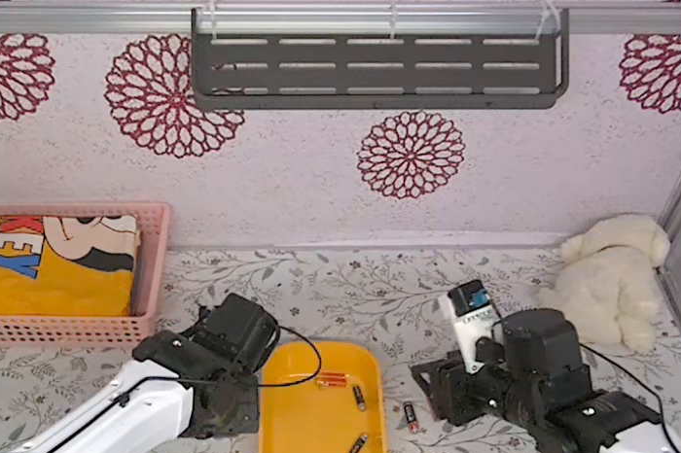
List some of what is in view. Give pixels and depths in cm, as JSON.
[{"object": "yellow folded cartoon shirt", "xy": [85, 264], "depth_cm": 112.6}, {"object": "pink plastic basket", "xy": [9, 273], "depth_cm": 108.9}]
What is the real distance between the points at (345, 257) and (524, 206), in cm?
31.8
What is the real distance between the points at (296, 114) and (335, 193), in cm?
17.0
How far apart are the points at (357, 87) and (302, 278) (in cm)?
35.0
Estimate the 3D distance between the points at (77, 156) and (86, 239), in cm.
13.0
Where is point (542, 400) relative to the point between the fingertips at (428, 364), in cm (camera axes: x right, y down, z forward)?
6.1, 1.9, -21.5
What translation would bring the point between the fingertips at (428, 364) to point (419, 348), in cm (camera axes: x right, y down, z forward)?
3.5, -0.9, 25.0
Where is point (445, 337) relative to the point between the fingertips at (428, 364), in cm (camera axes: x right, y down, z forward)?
7.7, -2.5, 26.1
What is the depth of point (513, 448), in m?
1.003
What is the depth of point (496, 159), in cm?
116.0
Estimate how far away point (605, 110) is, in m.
1.093
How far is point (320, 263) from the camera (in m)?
1.229
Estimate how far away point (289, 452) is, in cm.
99.4
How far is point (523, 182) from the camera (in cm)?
118.8
